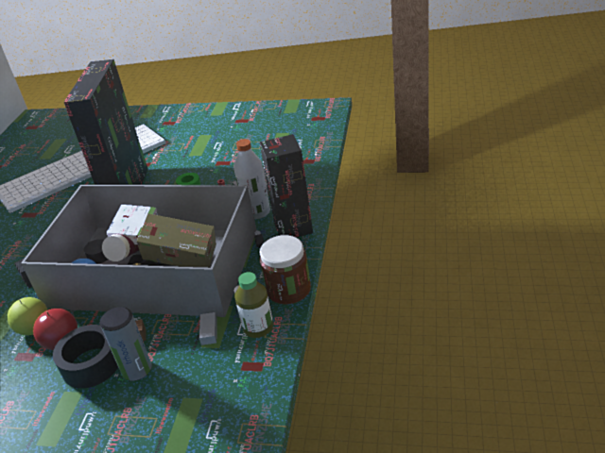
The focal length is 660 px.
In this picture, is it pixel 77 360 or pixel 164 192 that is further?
pixel 164 192

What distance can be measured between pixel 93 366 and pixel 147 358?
0.298ft

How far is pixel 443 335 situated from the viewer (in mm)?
2150

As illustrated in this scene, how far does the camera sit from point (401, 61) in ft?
8.52

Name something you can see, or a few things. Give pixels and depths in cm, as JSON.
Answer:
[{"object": "box", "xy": [177, 242], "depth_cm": 126.2}, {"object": "can", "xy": [126, 343], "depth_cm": 107.8}, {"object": "cap", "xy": [95, 251], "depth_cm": 139.1}]

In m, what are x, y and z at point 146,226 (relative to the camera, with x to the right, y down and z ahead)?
(-0.303, 0.001, 1.276)

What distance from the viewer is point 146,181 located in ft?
5.40

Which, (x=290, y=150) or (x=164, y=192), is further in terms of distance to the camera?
(x=164, y=192)

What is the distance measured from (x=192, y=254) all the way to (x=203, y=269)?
10.3 centimetres

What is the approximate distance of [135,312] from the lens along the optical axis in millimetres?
1272

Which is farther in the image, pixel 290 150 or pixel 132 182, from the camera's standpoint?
pixel 132 182

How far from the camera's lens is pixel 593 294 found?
7.264ft

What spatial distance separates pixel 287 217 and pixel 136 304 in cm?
34.8

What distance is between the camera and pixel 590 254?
237.1 centimetres

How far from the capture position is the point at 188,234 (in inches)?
50.06

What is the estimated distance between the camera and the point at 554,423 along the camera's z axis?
72.78 inches

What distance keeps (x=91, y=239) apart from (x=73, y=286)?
0.24m

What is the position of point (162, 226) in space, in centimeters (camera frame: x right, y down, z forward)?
(-27.3, 0.1, 127.8)
